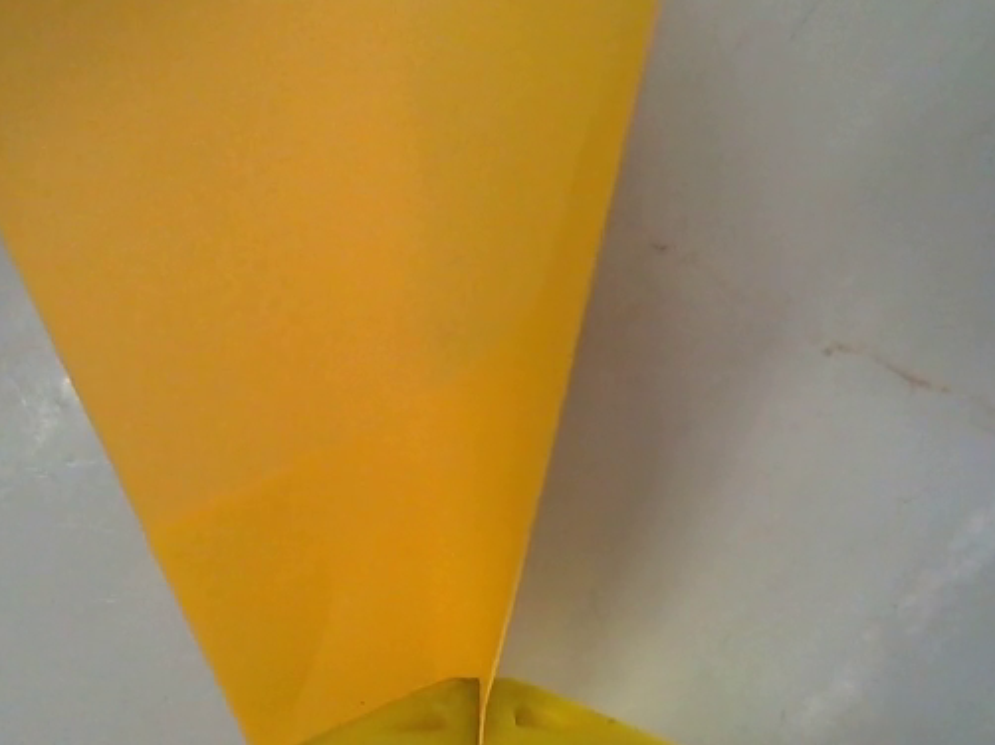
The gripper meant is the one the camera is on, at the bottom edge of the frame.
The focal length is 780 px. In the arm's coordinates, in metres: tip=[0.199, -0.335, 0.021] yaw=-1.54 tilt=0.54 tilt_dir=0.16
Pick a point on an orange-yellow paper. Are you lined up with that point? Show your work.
Orange-yellow paper: pixel (294, 189)
Spot straight below the gripper: (486, 706)
Gap right in the picture ≈ -0.024 m
Gap up in the picture ≈ 0.068 m
Picture right, in the arm's axes = (cos(yaw), sin(yaw)) = (cos(-1.54), sin(-1.54)) = (0.031, -1.000)
Picture up, in the arm's axes = (-sin(yaw), cos(yaw)) = (1.000, 0.031)
Move = gap right × picture right + gap up × picture up = -0.024 × (0.031, -1.000) + 0.068 × (1.000, 0.031) = (0.067, 0.026) m
Target = tip + move = (0.199, -0.335) + (0.067, 0.026) = (0.266, -0.309) m
Length of the move = √(0.067² + 0.026²) = 0.072 m
Lined up (within 0.02 m)? 0.072 ≥ 0.02, so no
